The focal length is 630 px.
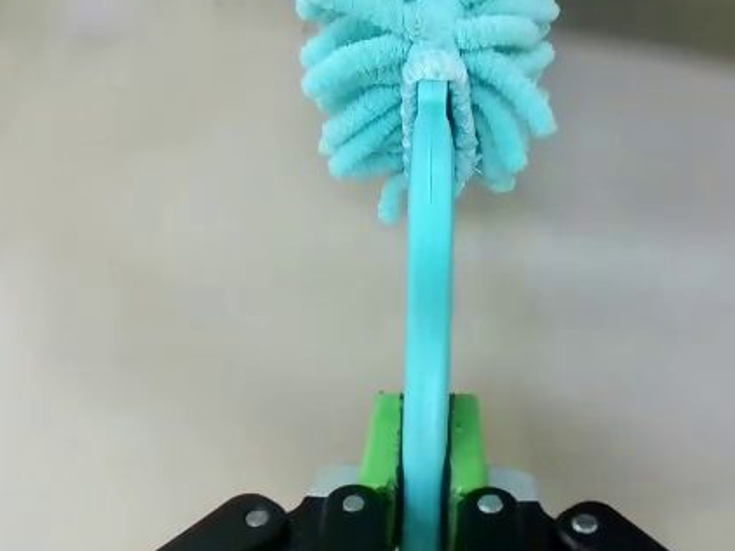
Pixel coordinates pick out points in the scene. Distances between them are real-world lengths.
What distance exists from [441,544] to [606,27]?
241 mm

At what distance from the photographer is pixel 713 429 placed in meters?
0.237

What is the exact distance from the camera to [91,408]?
320 mm

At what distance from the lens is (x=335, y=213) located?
28.9cm

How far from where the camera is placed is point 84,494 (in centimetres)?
31.9

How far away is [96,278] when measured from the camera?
0.324 m

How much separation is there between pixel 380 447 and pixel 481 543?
0.033 metres

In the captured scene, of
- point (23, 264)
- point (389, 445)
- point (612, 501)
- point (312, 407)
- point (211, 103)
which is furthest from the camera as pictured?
point (23, 264)

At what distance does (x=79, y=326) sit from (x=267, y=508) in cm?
26.3

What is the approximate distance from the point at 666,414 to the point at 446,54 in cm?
19.6

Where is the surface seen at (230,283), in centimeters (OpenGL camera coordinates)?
(-6.6, -0.4, -30.1)

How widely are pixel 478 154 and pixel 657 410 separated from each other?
0.546 ft

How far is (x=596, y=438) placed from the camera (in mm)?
250

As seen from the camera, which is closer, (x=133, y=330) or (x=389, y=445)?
(x=389, y=445)

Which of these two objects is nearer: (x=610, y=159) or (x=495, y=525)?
(x=495, y=525)

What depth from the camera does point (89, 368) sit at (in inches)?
12.68

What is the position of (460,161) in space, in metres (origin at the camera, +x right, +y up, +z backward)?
(0.021, 0.025, -0.137)

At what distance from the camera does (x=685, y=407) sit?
0.790ft

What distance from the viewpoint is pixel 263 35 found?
307 millimetres

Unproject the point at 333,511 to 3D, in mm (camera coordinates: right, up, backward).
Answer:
(-6, -41, -104)

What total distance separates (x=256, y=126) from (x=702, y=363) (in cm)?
23.6

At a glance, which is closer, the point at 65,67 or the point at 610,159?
the point at 610,159

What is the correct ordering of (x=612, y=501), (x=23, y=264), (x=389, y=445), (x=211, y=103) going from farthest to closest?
(x=23, y=264) → (x=211, y=103) → (x=612, y=501) → (x=389, y=445)
